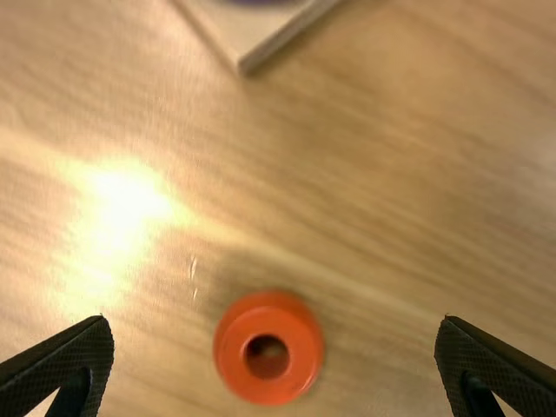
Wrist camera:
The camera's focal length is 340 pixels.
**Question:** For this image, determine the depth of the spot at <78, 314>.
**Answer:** 0.15 m

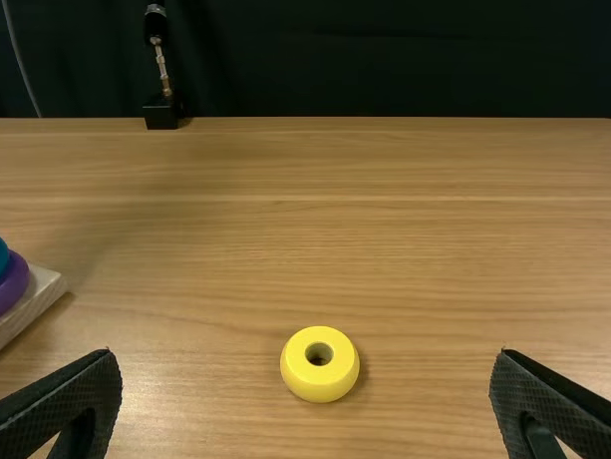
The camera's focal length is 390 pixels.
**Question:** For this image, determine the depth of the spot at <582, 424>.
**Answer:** 0.06 m

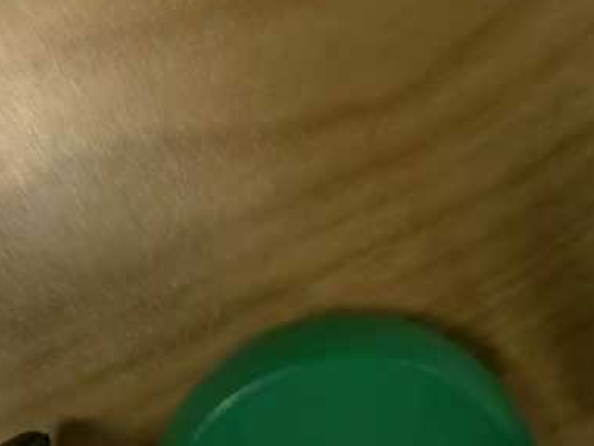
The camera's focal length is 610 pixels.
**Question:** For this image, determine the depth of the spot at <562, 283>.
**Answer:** 0.10 m

